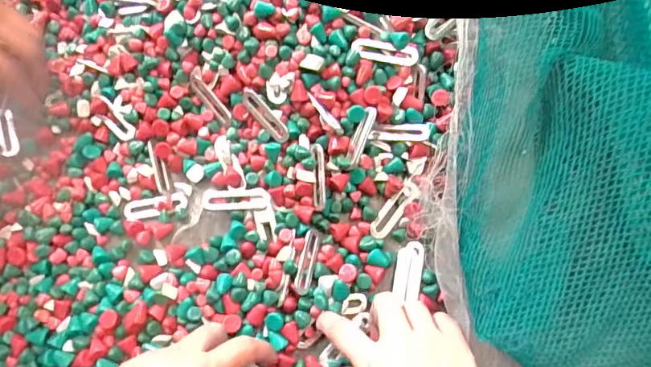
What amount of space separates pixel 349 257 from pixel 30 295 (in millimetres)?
263

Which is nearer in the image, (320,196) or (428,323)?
(428,323)

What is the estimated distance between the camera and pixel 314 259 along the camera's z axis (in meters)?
0.410

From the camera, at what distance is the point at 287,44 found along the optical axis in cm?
42.3

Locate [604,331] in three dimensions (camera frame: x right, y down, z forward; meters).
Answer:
(0.171, 0.090, 0.308)

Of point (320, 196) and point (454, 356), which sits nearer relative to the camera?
point (454, 356)

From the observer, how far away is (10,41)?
16.24 inches

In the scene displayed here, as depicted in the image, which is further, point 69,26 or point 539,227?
point 69,26

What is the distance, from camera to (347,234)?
412 mm

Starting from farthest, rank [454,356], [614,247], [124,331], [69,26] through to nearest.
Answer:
1. [69,26]
2. [124,331]
3. [454,356]
4. [614,247]

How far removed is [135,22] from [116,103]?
7.5 centimetres

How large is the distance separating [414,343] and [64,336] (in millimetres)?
275

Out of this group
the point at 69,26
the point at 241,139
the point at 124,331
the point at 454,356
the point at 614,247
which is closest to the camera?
the point at 614,247

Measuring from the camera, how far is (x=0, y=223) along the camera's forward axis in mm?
422

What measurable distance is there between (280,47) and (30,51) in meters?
0.213

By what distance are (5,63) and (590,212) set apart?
0.458 meters

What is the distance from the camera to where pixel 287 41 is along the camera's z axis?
1.386 ft

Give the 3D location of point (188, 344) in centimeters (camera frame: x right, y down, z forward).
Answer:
(-9.4, 11.0, 34.5)

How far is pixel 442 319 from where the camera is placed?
14.26 inches

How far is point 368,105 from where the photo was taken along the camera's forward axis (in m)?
0.416

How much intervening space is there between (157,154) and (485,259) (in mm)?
283

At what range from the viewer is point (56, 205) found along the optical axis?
0.425 m

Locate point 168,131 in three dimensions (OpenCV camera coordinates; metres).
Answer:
(-0.138, -0.045, 0.441)
